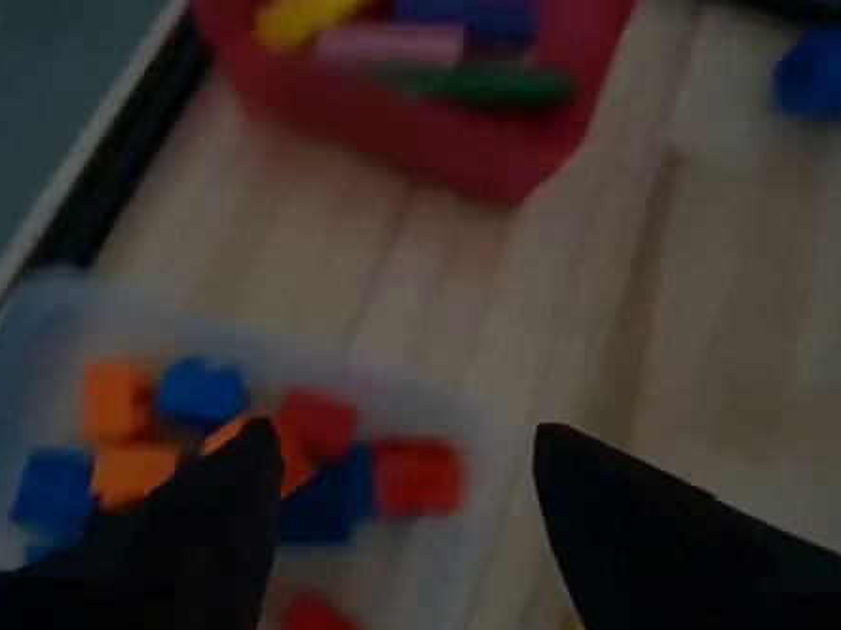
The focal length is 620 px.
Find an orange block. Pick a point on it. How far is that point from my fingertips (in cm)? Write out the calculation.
Where the fingertips would meet: pixel (418, 454), depth ≈ 11.0 cm
Orange block: pixel (118, 418), depth ≈ 24.3 cm
Forward = object depth - fingertip depth = 24.3 - 11.0 = 13.3 cm
Right of the fingertips ≈ -10.6 cm
Down from the fingertips ≈ 0.9 cm
Total distance = √(forward² + right² + down²) = √(13.3² + (-10.6)² + 0.9²) = 17.0 cm
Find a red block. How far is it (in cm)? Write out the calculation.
Position in the image: (316, 416)
Opposite edges: (279, 409), (352, 440)
Size in pixels = √((352 - 279)² + (440 - 409)²) = 79 px
Real size ≈ 3.2 cm
Distance = focal length × real size / size in pixels = 620 × 3.2 / 79 = 25.1 cm
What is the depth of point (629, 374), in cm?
29.6
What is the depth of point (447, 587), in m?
0.265
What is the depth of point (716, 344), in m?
0.303
